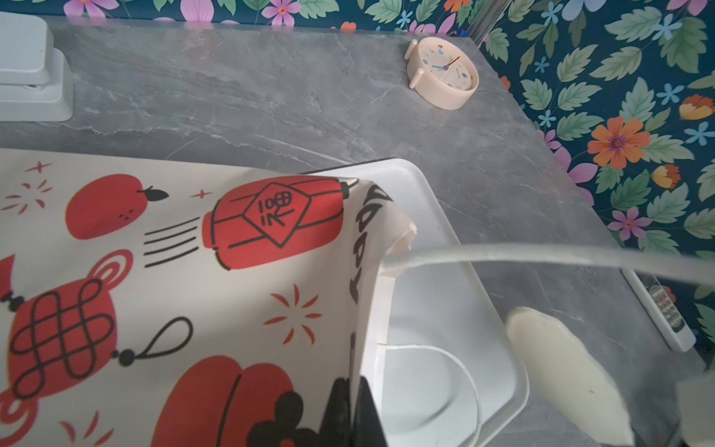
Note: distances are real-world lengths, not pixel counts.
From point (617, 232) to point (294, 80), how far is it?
0.66 meters

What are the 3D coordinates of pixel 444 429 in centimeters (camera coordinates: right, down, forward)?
(8.3, 18.6, 28.4)

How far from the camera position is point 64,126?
11.00 inches

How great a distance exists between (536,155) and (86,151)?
0.66 metres

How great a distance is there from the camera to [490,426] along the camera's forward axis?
30.0 centimetres

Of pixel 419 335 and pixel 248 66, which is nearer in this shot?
pixel 419 335

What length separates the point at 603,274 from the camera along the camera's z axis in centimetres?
48.3

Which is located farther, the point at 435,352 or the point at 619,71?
the point at 619,71

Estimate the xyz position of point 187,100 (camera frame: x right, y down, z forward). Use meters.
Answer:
(-0.198, -0.134, 0.341)

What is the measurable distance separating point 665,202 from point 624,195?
0.06 m

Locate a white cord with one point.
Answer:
[542, 254]

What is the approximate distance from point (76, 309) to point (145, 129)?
0.20 metres

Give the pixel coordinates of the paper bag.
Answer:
[130, 279]

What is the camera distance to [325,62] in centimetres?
45.9

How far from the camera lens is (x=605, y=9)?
0.53m

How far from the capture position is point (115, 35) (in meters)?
0.34

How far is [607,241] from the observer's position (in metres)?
0.53

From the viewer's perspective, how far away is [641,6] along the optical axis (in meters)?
0.49

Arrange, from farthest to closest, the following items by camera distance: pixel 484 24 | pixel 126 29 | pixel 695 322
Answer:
pixel 484 24 > pixel 695 322 > pixel 126 29
